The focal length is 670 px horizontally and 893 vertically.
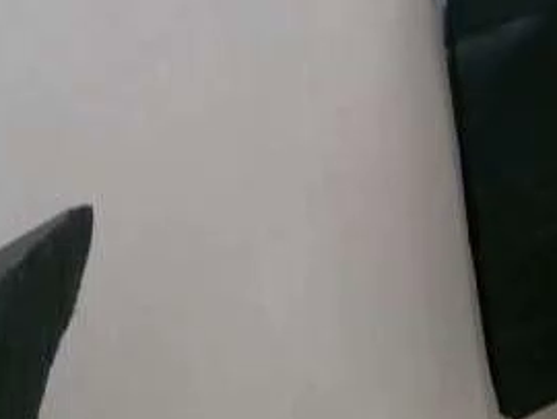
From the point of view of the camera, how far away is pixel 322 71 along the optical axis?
1.789ft

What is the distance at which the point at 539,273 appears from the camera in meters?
0.526

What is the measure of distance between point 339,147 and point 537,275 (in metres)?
0.177

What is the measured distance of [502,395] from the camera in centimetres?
54.1

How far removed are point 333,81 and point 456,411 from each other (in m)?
0.255

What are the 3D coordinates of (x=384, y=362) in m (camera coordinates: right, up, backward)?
(0.096, -0.103, -0.594)

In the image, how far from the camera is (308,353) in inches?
23.25

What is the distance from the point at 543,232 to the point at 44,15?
412 millimetres

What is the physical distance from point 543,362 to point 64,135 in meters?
0.414

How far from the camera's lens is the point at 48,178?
554 mm

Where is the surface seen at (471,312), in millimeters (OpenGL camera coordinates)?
(172, -69, -588)

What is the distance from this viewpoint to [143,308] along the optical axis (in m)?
0.578

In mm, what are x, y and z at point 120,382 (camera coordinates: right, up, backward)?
(-138, -115, -590)

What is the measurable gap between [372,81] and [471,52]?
0.278ft

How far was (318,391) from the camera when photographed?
598 mm

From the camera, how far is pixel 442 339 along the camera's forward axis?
59.2 centimetres

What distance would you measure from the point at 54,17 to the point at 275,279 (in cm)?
23.8

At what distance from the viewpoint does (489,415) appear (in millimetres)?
609
